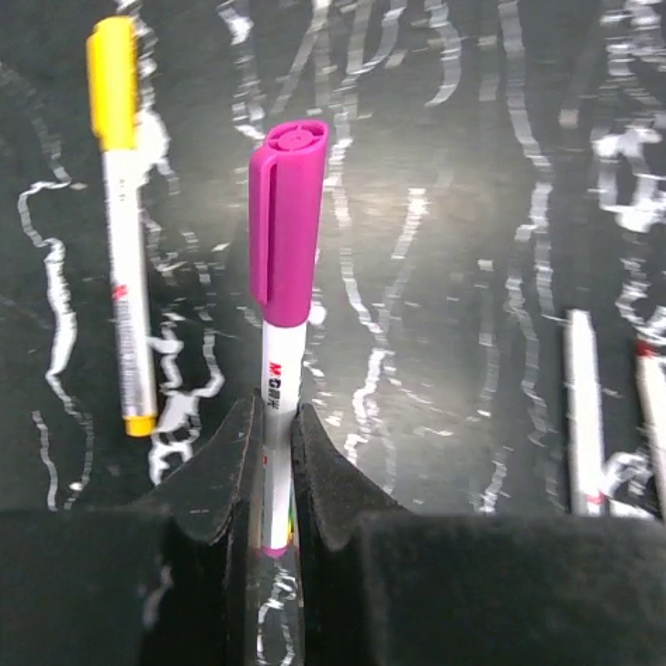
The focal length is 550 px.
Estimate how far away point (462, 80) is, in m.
0.20
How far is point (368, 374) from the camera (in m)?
0.21
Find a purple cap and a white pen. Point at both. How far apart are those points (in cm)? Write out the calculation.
Purple cap: pixel (287, 167), depth ≈ 9.5 cm
White pen: pixel (580, 351), depth ≈ 21.8 cm
Gap in the image plane ≈ 12.2 cm
Depth gap = 21.8 − 9.5 = 12.3 cm
Total distance = √(gap in the image plane² + depth gap²) = √(12.2² + 12.3²) = 17.3 cm
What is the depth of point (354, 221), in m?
0.20
